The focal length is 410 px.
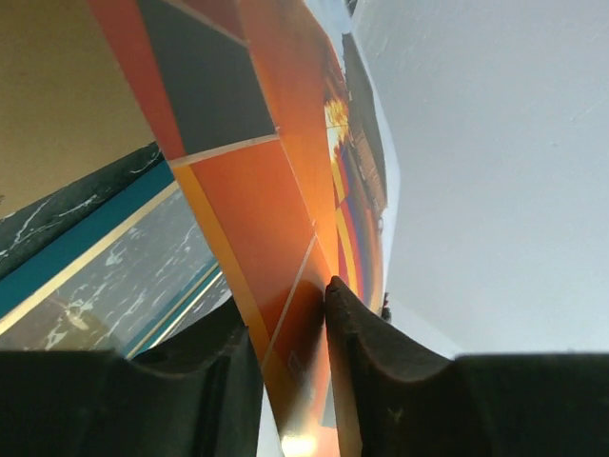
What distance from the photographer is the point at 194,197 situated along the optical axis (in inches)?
3.53

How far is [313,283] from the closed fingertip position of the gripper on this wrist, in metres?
0.011

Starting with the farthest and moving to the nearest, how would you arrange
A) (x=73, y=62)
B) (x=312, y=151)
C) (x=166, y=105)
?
(x=73, y=62)
(x=312, y=151)
(x=166, y=105)

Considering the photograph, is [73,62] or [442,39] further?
[442,39]

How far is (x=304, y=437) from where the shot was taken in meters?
0.124

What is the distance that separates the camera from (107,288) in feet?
1.205

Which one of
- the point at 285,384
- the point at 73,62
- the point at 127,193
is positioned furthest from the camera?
the point at 127,193

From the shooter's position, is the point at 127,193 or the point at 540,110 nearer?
the point at 127,193

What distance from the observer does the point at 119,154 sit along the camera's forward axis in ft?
0.843

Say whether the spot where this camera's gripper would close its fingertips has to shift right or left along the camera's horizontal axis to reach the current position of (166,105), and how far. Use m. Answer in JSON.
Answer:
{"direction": "left", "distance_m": 0.026}

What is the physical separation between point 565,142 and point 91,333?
0.572 meters

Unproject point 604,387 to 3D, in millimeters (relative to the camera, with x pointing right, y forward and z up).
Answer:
(24, 32, -13)

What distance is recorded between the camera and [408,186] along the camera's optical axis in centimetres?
70.1

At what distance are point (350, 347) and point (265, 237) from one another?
0.042m

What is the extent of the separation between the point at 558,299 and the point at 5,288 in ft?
2.531

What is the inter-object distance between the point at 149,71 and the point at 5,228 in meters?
0.189

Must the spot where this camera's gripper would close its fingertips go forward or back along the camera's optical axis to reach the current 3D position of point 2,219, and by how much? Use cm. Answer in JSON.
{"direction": "forward", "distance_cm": 6.3}

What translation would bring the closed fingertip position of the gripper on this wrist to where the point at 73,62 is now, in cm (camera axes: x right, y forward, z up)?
(-10.3, 3.7, 9.5)

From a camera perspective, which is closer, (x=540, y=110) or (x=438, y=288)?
(x=540, y=110)

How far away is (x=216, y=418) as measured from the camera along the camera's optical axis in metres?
0.062

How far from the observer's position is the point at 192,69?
0.094m

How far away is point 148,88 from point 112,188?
0.222 metres

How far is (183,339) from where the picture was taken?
86mm

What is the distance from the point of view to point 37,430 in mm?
30

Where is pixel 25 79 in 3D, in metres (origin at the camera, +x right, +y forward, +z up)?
(-0.117, 0.171, 0.062)

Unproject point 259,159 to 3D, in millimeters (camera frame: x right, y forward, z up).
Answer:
(-13, 117, 19)

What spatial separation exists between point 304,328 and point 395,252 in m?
0.769
